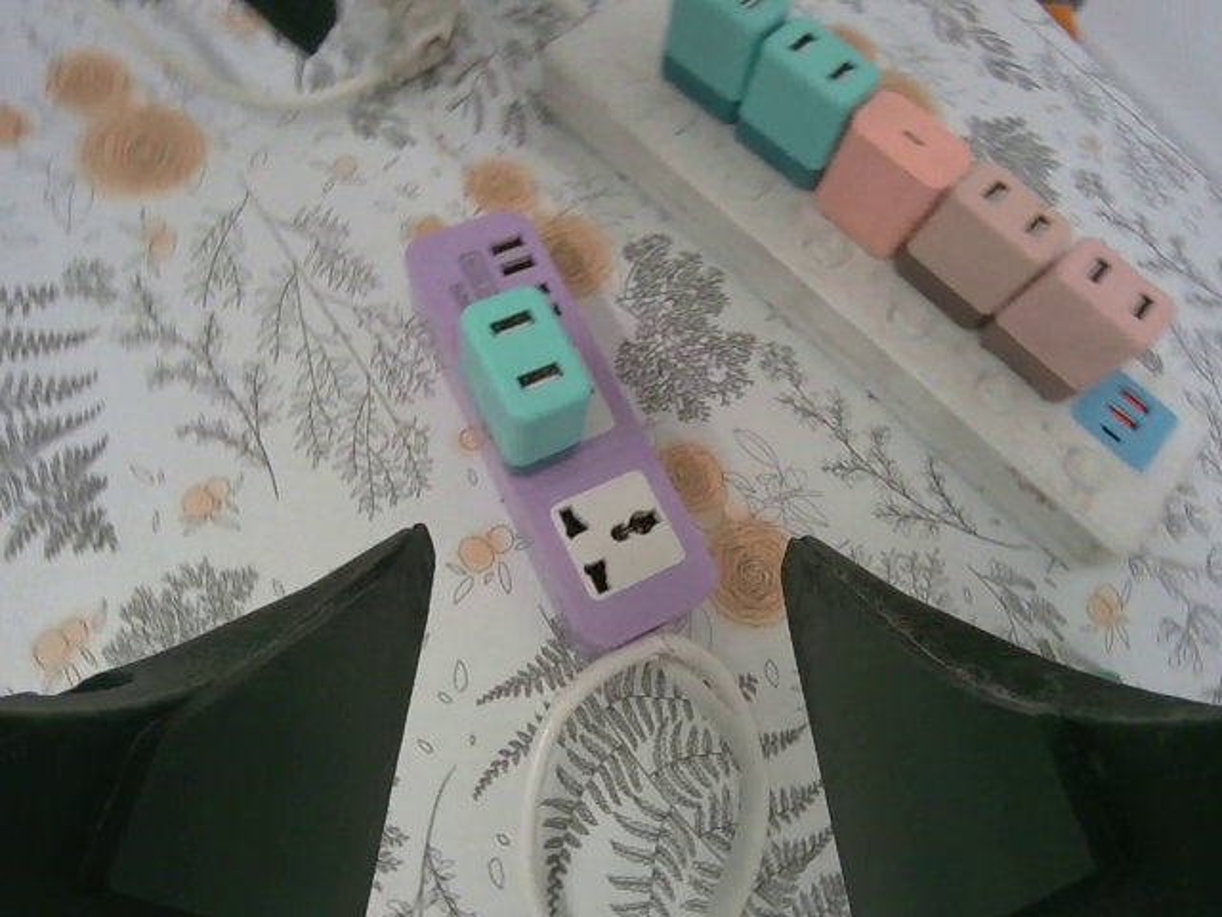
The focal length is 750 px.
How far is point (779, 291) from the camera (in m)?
0.30
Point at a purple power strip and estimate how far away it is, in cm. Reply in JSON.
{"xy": [621, 562], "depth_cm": 23.6}
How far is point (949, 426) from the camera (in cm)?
28.4
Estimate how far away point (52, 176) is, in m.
0.29
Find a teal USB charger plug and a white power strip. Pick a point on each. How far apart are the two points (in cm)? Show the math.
Teal USB charger plug: at (715, 37), depth: about 27.6 cm
White power strip: at (1020, 447), depth: about 27.2 cm
Gap in the image plane: about 18.8 cm
Depth gap = 27.6 - 27.2 = 0.4 cm
Straight-line distance = sqrt(gap in the image plane^2 + depth gap^2) = sqrt(18.8^2 + 0.4^2) = 18.8 cm
